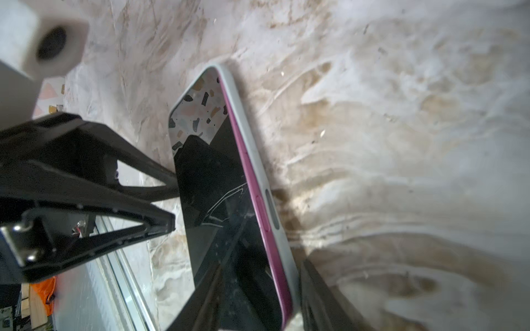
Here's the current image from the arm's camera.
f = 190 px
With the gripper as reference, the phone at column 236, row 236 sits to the left.
